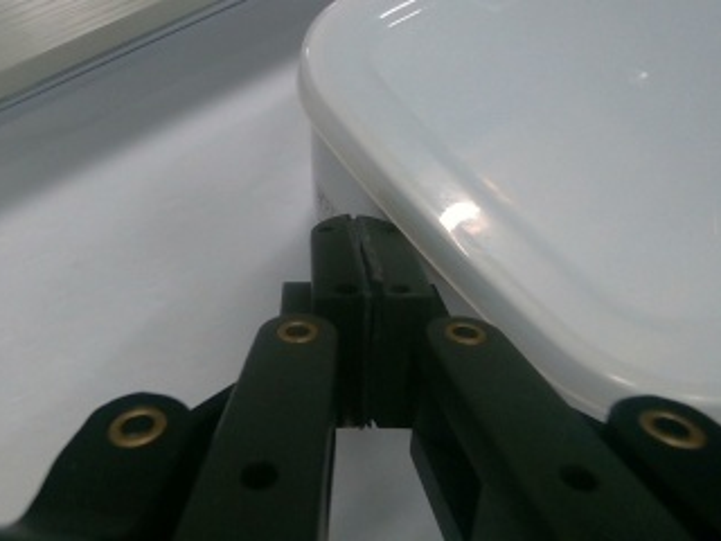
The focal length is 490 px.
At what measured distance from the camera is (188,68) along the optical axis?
0.188 metres

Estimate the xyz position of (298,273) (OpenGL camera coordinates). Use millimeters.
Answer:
(-19, -1, -150)

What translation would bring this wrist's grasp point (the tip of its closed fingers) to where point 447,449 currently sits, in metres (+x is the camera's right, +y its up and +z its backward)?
(0.012, -0.024, 0.040)

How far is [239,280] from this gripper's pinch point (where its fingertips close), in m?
0.051

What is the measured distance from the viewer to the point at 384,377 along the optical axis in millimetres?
86

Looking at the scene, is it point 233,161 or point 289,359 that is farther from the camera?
point 233,161

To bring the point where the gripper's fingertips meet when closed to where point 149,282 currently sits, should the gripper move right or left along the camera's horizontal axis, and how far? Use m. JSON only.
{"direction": "left", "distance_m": 0.064}

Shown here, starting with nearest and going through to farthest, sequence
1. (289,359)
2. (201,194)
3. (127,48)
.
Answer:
(289,359) < (201,194) < (127,48)

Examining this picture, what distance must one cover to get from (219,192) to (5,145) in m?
0.080

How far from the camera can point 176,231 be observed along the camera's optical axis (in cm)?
15.3

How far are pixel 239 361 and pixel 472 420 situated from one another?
0.286 ft

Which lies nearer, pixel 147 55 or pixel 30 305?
pixel 30 305

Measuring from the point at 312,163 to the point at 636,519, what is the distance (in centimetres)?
14.1

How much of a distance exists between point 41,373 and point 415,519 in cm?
10.6

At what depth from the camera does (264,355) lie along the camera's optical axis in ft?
0.234

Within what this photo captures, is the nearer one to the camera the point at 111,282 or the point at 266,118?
the point at 111,282

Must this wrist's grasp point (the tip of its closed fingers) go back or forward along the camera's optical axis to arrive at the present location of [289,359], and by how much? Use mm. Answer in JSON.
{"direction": "back", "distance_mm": 41}

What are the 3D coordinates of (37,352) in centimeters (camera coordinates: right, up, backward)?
(-9.1, -2.3, -12.9)

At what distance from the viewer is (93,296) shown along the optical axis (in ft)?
0.456

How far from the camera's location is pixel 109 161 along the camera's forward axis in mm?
163

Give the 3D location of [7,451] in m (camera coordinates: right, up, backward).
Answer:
(-0.090, -0.046, -0.116)

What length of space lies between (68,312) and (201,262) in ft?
0.133

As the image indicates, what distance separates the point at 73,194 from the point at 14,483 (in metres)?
0.089

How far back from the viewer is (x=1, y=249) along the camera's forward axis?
14.3 centimetres

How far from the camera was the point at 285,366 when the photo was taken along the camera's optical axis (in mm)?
69

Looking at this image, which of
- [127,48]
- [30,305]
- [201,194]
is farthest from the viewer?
[127,48]

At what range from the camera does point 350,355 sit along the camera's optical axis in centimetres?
8.7
